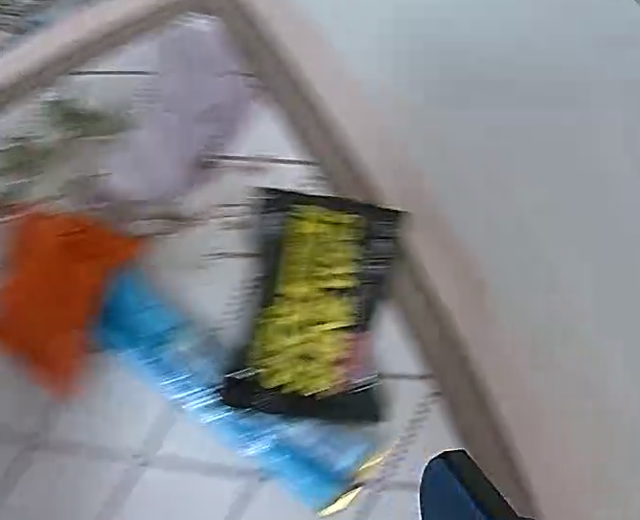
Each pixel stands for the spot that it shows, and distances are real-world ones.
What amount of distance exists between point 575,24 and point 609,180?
0.119 metres

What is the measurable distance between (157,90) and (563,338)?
0.274m

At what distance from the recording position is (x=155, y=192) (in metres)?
0.291

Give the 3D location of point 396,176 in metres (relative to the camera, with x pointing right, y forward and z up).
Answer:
(0.044, 0.331, 0.046)

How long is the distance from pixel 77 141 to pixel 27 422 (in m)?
0.166

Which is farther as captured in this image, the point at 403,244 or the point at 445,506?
the point at 403,244

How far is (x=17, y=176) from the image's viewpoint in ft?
1.022

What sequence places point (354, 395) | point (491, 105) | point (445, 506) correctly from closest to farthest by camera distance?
point (445, 506) → point (354, 395) → point (491, 105)

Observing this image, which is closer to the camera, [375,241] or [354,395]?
[354,395]

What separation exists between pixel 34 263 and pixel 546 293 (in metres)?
0.276

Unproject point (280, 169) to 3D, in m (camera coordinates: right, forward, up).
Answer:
(-0.021, 0.326, 0.050)

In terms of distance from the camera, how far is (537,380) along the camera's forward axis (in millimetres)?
310

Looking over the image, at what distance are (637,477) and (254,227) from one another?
274 millimetres

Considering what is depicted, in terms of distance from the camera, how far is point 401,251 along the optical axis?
0.320 meters

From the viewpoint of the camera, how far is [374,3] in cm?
36.2

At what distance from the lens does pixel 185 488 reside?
10.98 inches

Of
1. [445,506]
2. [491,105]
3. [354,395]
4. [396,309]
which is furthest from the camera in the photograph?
[491,105]

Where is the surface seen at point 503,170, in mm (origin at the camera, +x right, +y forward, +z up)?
(111, 339, 52)

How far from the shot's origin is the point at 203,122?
12.00 inches

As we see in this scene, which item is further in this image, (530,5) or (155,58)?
(530,5)

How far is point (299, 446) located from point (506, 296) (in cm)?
14.1

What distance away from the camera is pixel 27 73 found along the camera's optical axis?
32.6 cm

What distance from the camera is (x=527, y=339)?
0.315 metres
